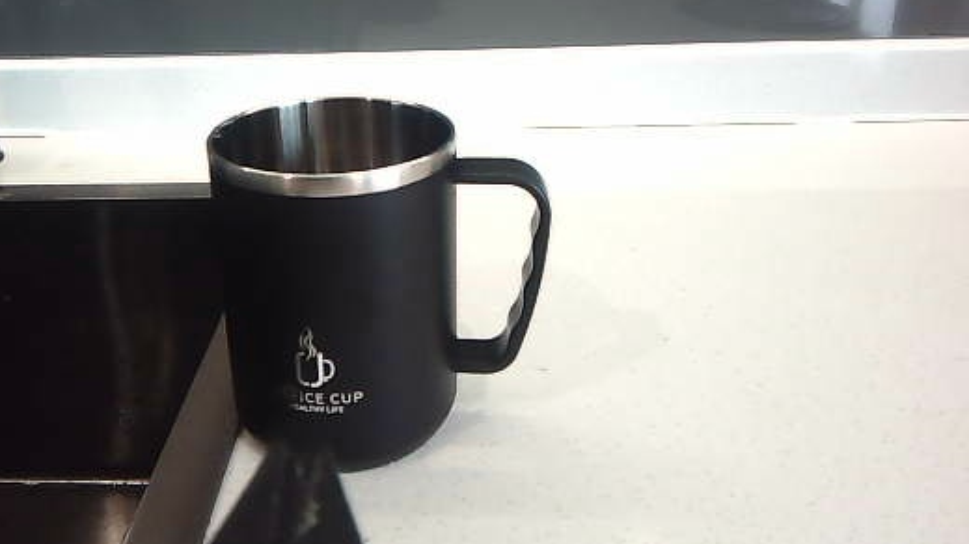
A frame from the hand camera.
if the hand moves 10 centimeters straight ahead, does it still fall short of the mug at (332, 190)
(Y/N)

Y.

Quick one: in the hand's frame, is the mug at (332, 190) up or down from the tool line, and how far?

6.0 centimeters down.

